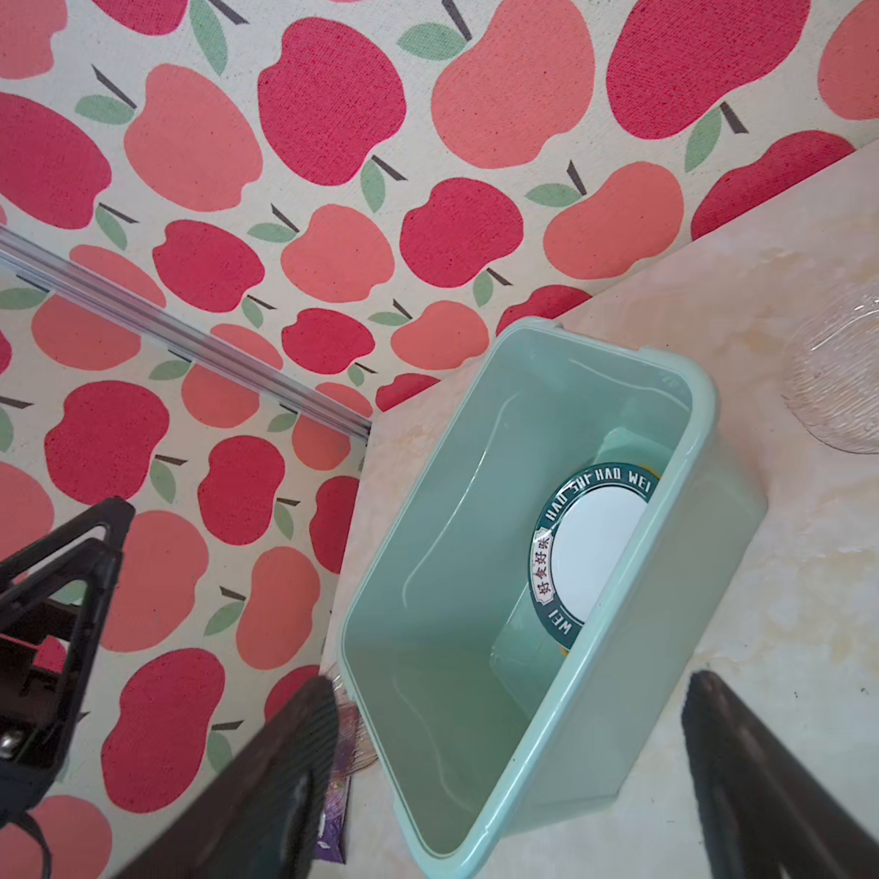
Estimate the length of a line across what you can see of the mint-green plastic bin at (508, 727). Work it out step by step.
Actual size ≈ 35.7 cm
Edges: (407, 841), (668, 353)
Size in pixels = √((668 − 407)² + (841 − 353)²) = 553 px
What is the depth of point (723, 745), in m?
0.074
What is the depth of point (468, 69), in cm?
51.0
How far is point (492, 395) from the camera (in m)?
0.502
